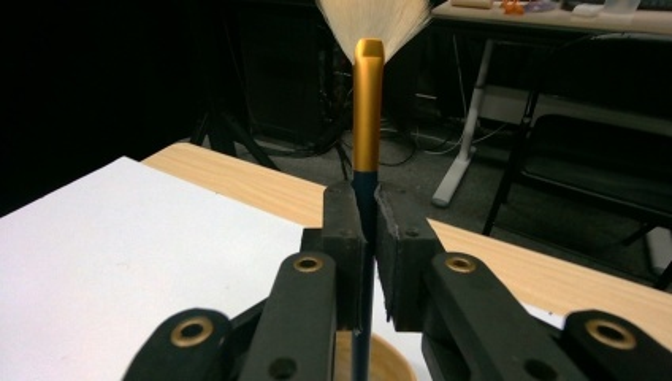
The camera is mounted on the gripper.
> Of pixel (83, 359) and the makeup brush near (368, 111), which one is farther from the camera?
pixel (83, 359)
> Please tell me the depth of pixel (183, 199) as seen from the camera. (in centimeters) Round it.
I'd estimate 45cm.
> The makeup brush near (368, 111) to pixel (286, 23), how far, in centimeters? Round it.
~149cm
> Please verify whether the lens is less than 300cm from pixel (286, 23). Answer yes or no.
Yes.
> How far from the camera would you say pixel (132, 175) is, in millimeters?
Somewhere near 496mm.
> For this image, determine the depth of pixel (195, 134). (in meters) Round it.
Maybe 1.49m.
